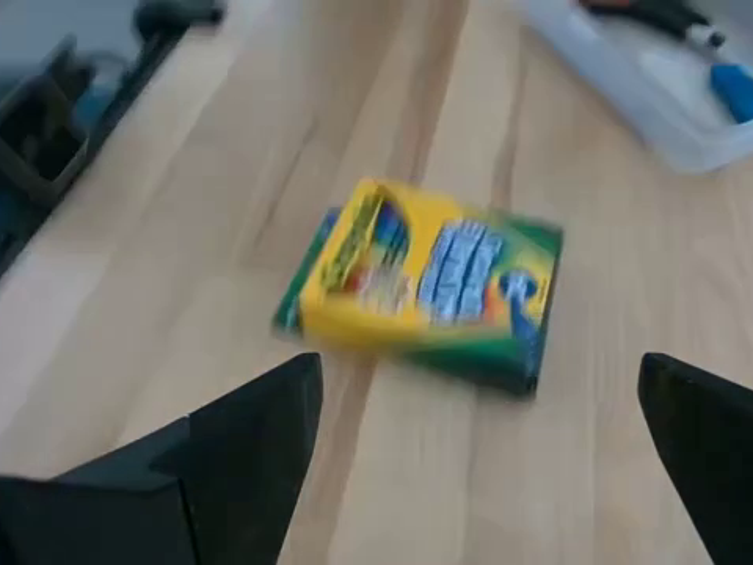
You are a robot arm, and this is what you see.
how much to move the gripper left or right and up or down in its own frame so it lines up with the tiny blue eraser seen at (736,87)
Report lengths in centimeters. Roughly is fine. 17 centimeters to the right and 6 centimeters up.
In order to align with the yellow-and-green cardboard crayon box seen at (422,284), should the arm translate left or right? Left.
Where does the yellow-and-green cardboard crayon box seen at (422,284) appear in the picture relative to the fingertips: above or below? Above.
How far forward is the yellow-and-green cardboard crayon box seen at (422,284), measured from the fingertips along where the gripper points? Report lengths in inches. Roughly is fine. About 4 inches.
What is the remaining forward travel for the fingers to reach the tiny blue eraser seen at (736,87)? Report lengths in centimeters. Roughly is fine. About 23 centimeters.
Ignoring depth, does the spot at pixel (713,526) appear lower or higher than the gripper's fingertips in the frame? Lower.
